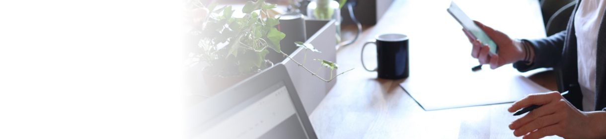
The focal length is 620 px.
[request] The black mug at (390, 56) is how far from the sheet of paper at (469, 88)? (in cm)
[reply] About 18.8 cm apart.
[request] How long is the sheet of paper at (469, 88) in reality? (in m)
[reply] Approximately 0.309 m.
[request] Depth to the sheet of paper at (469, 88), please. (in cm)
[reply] The camera is 137.2 cm from the sheet of paper at (469, 88).
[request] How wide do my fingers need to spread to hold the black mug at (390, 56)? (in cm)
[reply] About 10.7 cm.
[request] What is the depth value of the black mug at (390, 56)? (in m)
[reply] About 1.424 m.
